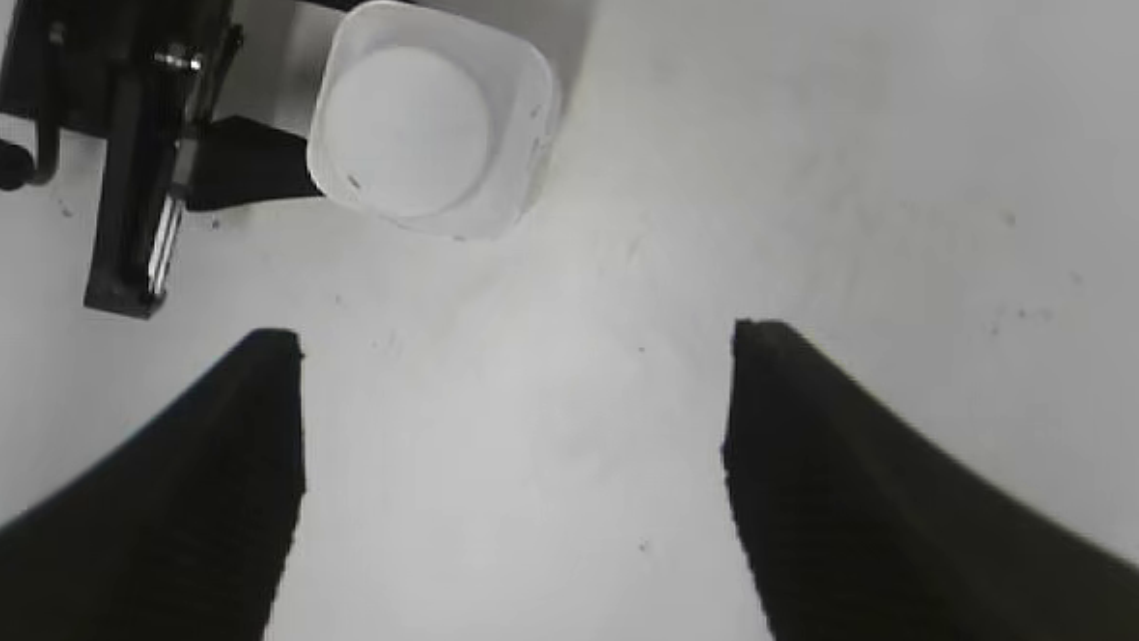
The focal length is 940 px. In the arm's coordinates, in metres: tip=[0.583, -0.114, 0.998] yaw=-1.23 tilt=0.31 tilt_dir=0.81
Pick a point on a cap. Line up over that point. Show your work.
Cap: at (416, 138)
Spot straight below the gripper: (592, 176)
Error right in the picture ≈ -0.034 m
Error up in the picture ≈ 0.025 m
Picture right, in the arm's axes = (cos(yaw), sin(yaw)) = (cos(-1.23), sin(-1.23)) = (0.334, -0.942)
Picture up, in the arm's axes = (-sin(yaw), cos(yaw)) = (0.942, 0.334)
Move = error right * picture right + error up * picture up = -0.034 * (0.334, -0.942) + 0.025 * (0.942, 0.334) = (0.012, 0.040) m
Target = tip + move = (0.583, -0.114) + (0.012, 0.040) = (0.595, -0.074) m
Length of the move = sqrt(0.012^2 + 0.040^2) = 0.042 m
Already lined up (within 0.02 m)? 0.042 >= 0.02, so no
